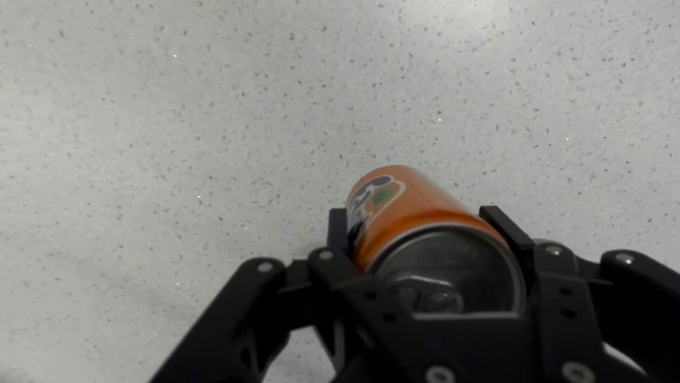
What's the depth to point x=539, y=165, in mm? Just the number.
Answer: 259
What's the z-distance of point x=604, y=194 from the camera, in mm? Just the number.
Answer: 265
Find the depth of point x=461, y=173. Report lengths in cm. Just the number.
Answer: 25.9
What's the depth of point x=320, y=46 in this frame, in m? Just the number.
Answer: 0.240
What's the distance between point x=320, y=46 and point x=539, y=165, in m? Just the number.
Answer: 0.163
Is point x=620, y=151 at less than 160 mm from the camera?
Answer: no
